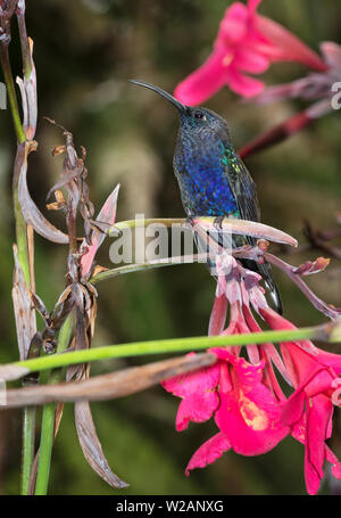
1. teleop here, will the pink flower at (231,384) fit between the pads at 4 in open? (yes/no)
Yes.
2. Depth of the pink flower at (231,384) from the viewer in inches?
Maybe 17.4 in.
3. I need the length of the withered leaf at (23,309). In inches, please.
I'd say 1.9 in.
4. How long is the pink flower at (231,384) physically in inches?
Somewhere around 3.4 in.
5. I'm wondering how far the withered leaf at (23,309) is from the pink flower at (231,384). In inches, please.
About 3.8 in.
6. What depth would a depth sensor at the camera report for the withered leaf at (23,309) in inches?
The withered leaf at (23,309) sits about 17.3 in away.
